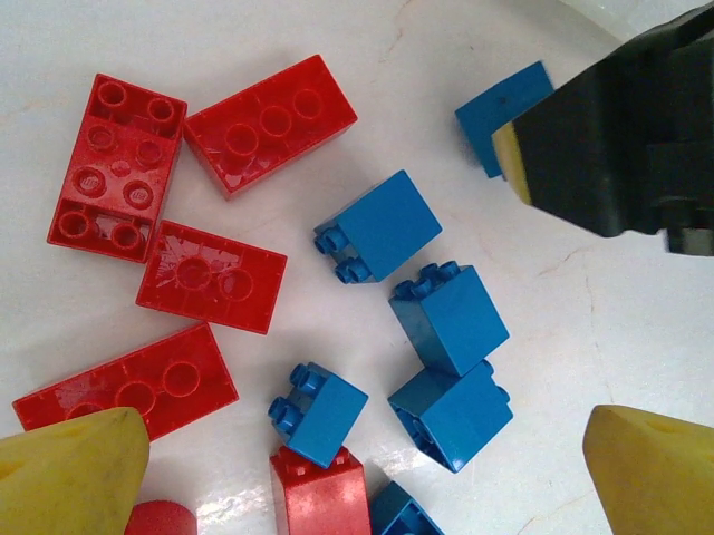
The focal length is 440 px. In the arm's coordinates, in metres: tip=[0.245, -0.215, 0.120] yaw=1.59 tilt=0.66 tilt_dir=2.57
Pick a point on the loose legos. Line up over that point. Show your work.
Loose legos: pixel (435, 318)
Spot straight below the gripper: (269, 369)
Offset right in the picture: about 0.063 m
Offset up in the picture: about 0.021 m
Picture right, in the arm's axes = (cos(yaw), sin(yaw)) = (cos(1.59), sin(1.59)) = (-0.019, 1.000)
Picture up, in the arm's axes = (-sin(yaw), cos(yaw)) = (-1.000, -0.019)
Move = offset right * picture right + offset up * picture up = 0.063 * (-0.019, 1.000) + 0.021 * (-1.000, -0.019) = (-0.022, 0.063) m
Goal = tip + move = (0.245, -0.215) + (-0.022, 0.063) = (0.223, -0.152) m
Length of the move = sqrt((-0.022)^2 + 0.063^2) = 0.067 m
Lined up already (within 0.02 m)? 0.067 >= 0.02, so no
